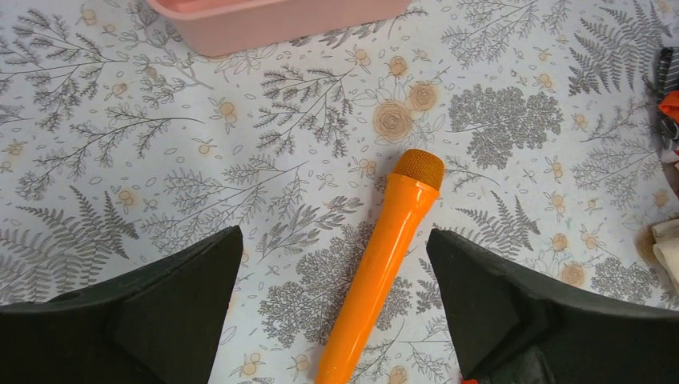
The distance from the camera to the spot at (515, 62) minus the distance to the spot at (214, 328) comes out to 24.3 centimeters.
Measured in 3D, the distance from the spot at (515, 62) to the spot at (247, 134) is 28.9 centimeters.
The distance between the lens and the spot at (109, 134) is 29.8 centimeters.
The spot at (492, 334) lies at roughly 9.1 centimeters from the camera.
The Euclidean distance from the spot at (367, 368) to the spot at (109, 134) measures 31.7 centimeters.
